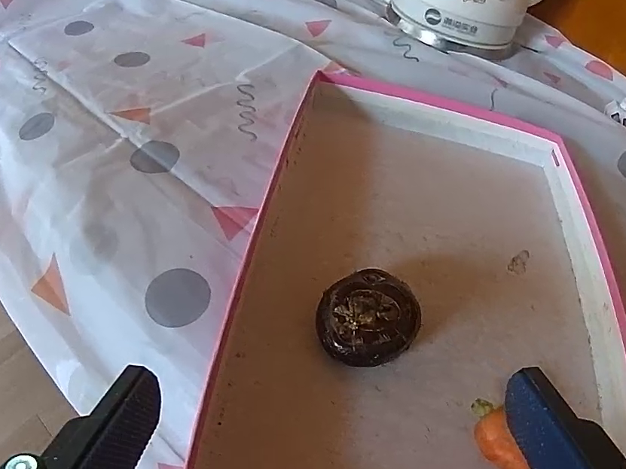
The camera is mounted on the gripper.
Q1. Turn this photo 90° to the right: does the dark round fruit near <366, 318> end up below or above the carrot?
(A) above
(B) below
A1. (A) above

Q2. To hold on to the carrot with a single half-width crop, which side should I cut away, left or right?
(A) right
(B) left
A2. (B) left

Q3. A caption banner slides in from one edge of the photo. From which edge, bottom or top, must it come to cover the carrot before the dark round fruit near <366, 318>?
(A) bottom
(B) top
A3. (A) bottom

